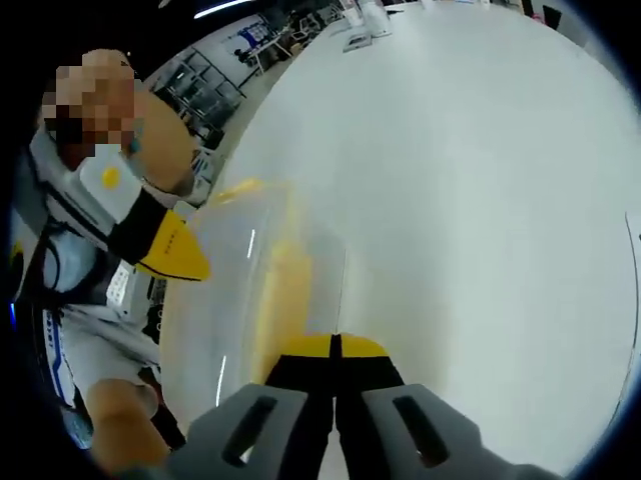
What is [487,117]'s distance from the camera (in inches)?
5.73

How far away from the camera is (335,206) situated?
0.191 meters

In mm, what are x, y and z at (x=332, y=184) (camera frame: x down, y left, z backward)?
(-57, 1, -203)

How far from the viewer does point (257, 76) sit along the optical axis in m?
3.494

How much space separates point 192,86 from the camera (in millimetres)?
2263

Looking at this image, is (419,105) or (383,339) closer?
(383,339)

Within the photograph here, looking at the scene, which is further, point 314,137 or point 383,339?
point 314,137

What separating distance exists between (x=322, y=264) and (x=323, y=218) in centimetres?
4.4

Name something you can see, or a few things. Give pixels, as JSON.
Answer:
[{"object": "yellow latch", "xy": [283, 294]}]

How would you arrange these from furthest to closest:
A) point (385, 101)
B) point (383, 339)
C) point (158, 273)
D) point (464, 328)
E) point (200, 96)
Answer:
point (200, 96) → point (385, 101) → point (383, 339) → point (464, 328) → point (158, 273)

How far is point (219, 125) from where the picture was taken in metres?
2.879

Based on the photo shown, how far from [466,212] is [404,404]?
0.133 meters

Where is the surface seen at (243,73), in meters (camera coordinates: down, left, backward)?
(-3.522, 1.864, -3.043)

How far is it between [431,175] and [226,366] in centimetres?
26.9

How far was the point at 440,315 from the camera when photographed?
0.387ft

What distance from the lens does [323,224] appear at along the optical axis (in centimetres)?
18.9

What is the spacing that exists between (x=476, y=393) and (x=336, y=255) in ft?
0.492

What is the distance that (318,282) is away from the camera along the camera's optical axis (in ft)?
0.556
